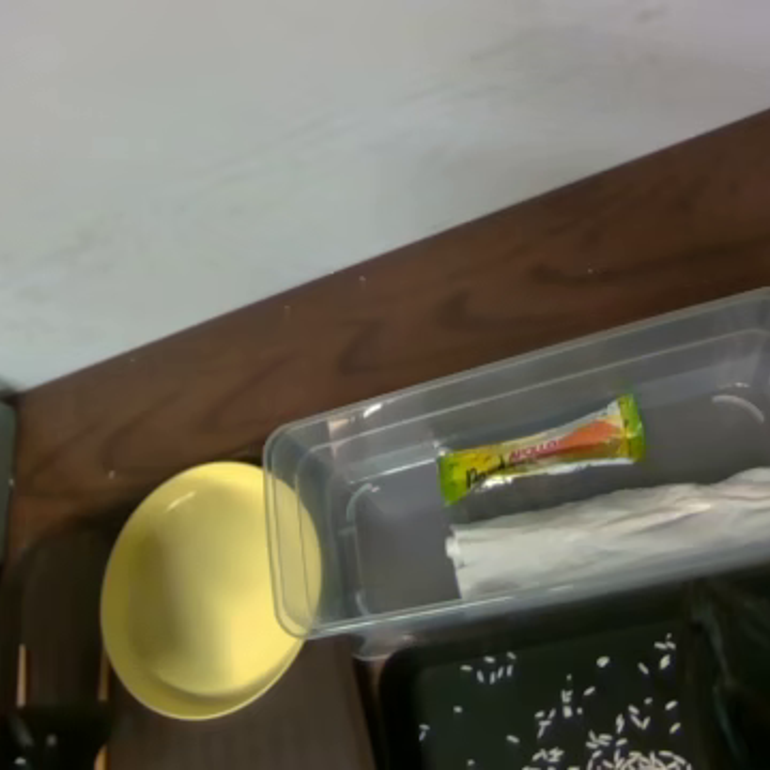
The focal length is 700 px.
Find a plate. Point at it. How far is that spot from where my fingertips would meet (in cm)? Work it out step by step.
Where the fingertips would meet: at (325, 636), depth: about 9.5 cm
Plate: at (202, 651), depth: about 51.4 cm
Forward = object depth - fingertip depth = 51.4 - 9.5 = 41.9 cm
Right of the fingertips: about -9.3 cm
Down from the fingertips: about 16.5 cm
Total distance = sqrt(forward^2 + right^2 + down^2) = sqrt(41.9^2 + (-9.3)^2 + 16.5^2) = 46.0 cm
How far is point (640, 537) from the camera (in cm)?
41.0
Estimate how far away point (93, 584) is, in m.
0.577
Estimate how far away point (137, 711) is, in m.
0.514
